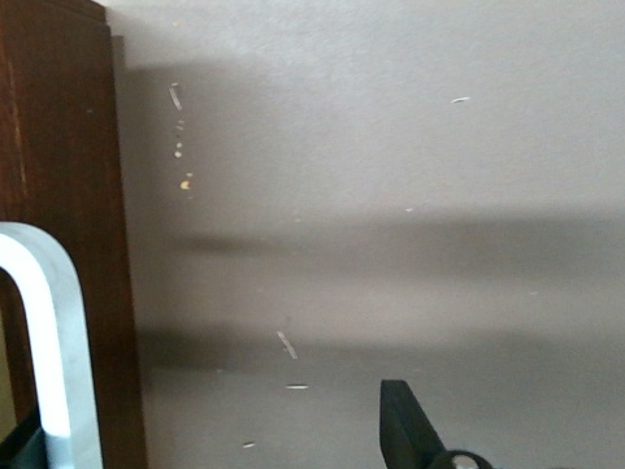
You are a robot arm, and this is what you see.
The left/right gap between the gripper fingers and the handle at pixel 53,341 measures 3.8 cm to the left.
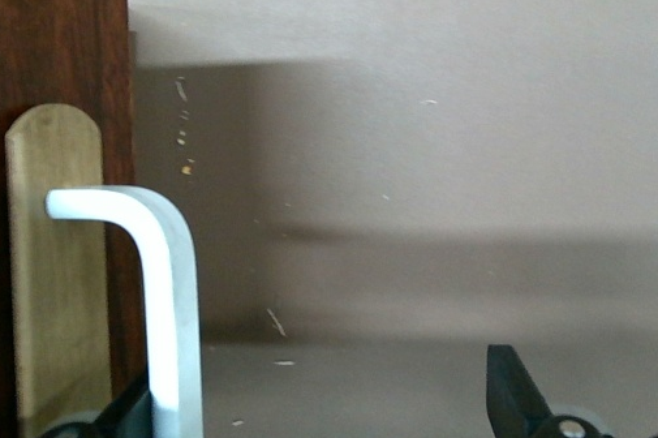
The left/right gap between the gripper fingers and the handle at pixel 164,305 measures 3.8 cm to the left.
